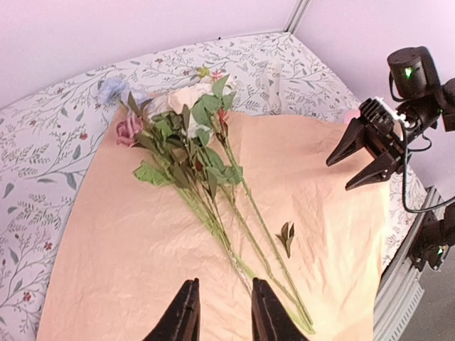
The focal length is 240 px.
Robot: what's my move to the dark green leaf seen at [218, 87] in my own frame, on all axes?
Options: 1.4 cm left, then 3.6 cm down, then 38.4 cm forward | 1.4 cm left, then 3.6 cm up, then 38.4 cm forward

1.4 cm left, then 3.6 cm up, then 38.4 cm forward

From where this photo was taken, how far away is the wrapping paper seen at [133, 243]?
Options: 48.2 cm | 14.4 cm | 32.3 cm | 21.6 cm

32.3 cm

In this picture, the wrapping paper is left of the gripper or right?
Options: right | left

left

